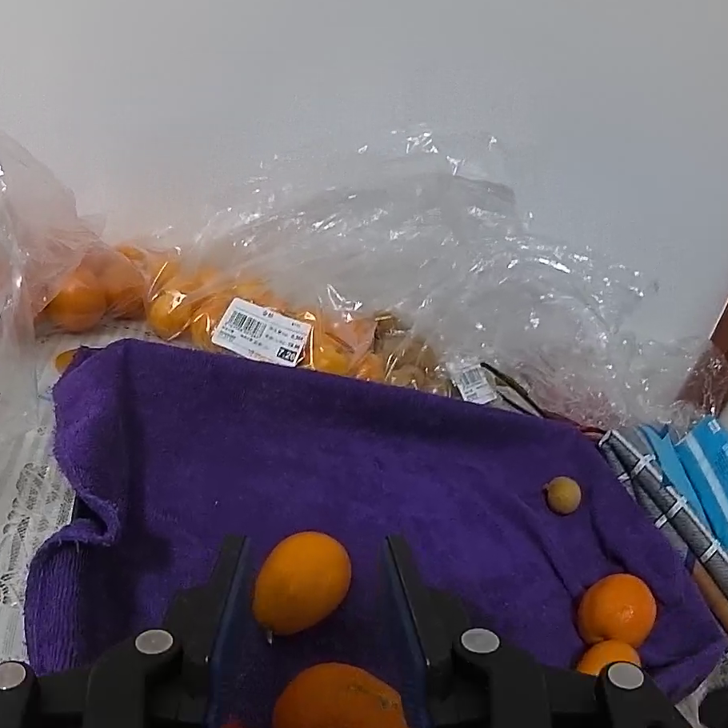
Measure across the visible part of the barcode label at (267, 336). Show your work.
Physical size ≈ 5.7 cm
Opposite edges: (221, 320), (302, 348)
Apparent size = √((302 − 221)² + (348 − 320)²) = 86 px
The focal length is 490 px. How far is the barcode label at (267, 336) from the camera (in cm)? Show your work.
Distance = focal length × physical size / apparent size = 490 × 5.7 / 86 = 32.5 cm
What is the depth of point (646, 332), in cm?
51.0
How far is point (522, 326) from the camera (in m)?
0.414
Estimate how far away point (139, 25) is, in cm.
25.8
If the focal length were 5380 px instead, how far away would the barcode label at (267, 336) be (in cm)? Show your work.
Distance = focal length × physical size / apparent size = 5380 × 5.7 / 86 = 356.6 cm
